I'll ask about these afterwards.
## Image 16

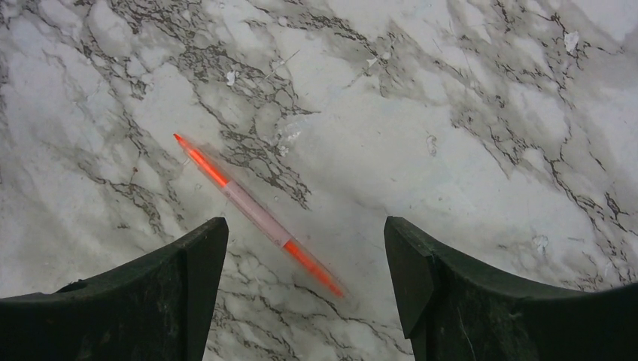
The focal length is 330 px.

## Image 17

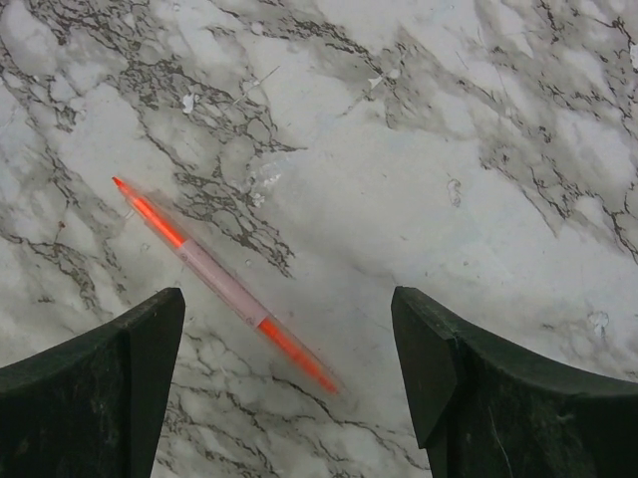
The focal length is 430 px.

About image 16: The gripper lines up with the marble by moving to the right.
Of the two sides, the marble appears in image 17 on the right.
